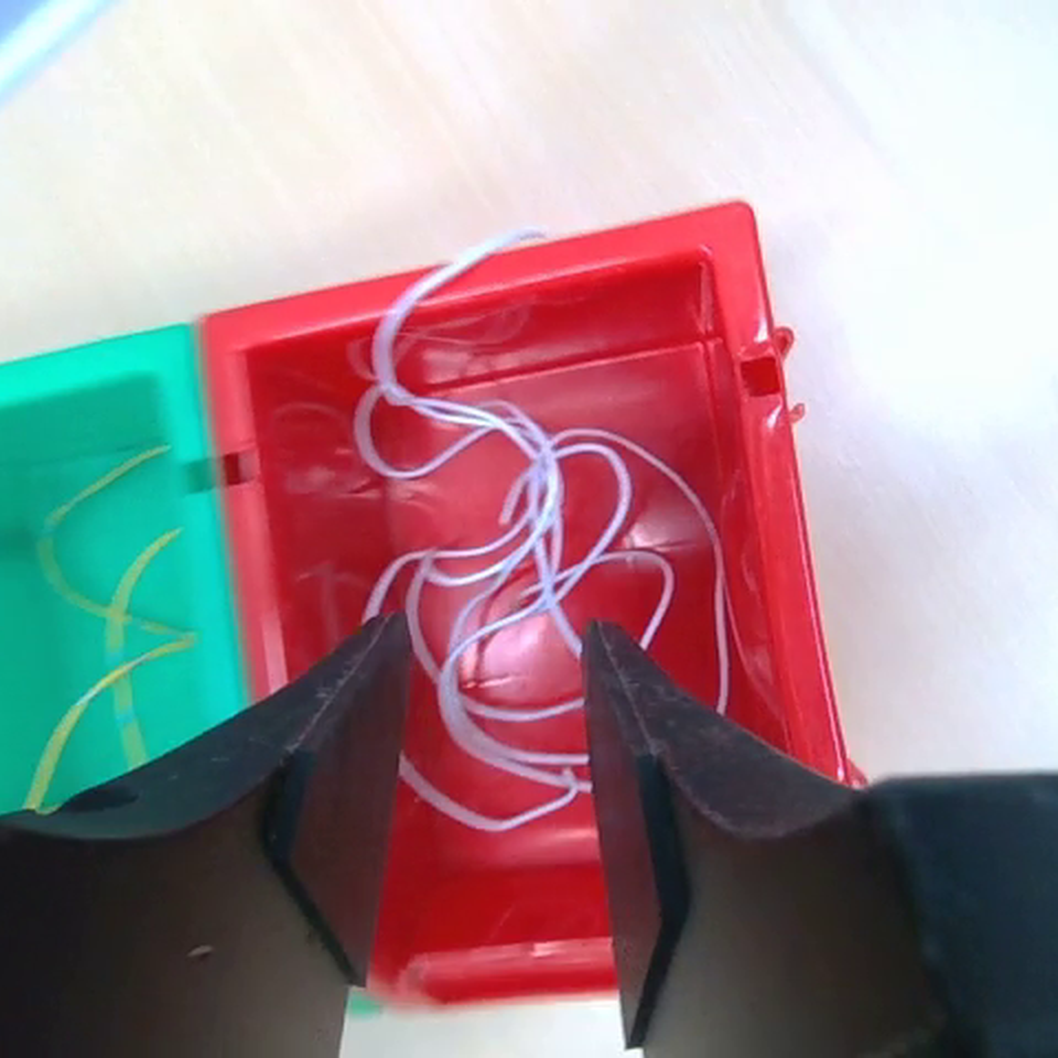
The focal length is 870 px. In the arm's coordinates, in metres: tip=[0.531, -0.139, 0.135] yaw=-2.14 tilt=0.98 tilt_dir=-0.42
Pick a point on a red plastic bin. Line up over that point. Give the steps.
Red plastic bin: at (635, 331)
Going straight down, the gripper lands at: (587, 621)
Gap right in the picture ≈ 0.018 m
Gap up in the picture ≈ 0.077 m
Picture right, in the arm's axes = (cos(yaw), sin(yaw)) = (cos(-2.14), sin(-2.14)) = (-0.539, -0.842)
Picture up, in the arm's axes = (-sin(yaw), cos(yaw)) = (0.842, -0.539)
Move = gap right * picture right + gap up * picture up = 0.018 * (-0.539, -0.842) + 0.077 * (0.842, -0.539) = (0.055, -0.057) m
New position = tip + move = (0.531, -0.139) + (0.055, -0.057) = (0.586, -0.196) m
Distance to move = sqrt(0.055^2 + (-0.057)^2) = 0.079 m
Lined up to begin with (within 0.02 m)? 0.079 >= 0.02, so no
